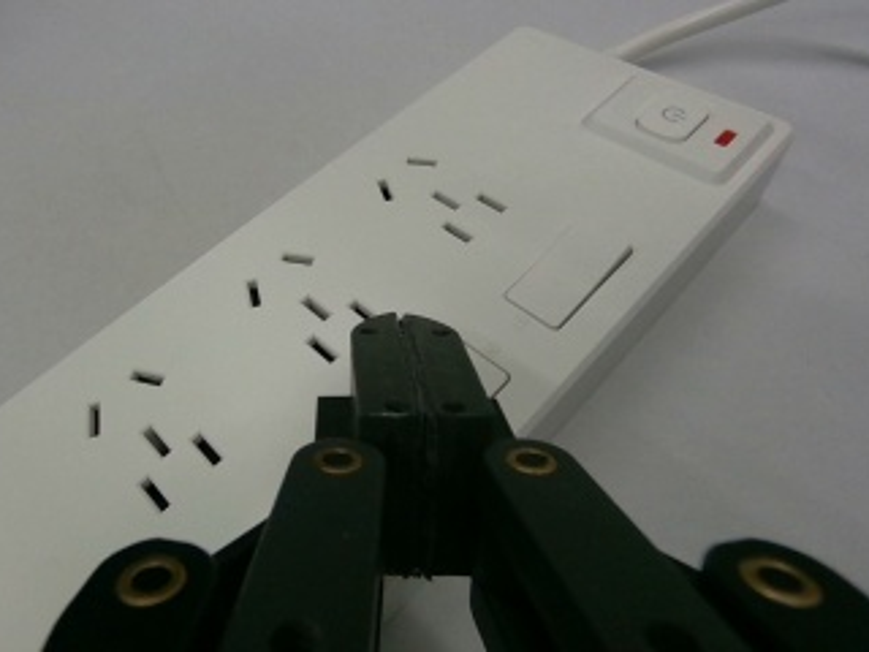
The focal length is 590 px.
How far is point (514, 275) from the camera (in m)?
0.130
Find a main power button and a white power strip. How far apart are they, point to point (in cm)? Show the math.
Main power button: at (672, 115), depth ~ 14.9 cm
White power strip: at (525, 213), depth ~ 13.9 cm
Difference in the image plane ~ 4.9 cm
Depth difference = 14.9 - 13.9 = 1.0 cm
Straight-line distance = sqrt(difference in the image plane**2 + depth difference**2) = sqrt(4.9**2 + 1.0**2) = 5.0 cm
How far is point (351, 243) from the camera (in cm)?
14.1
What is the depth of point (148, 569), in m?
0.058
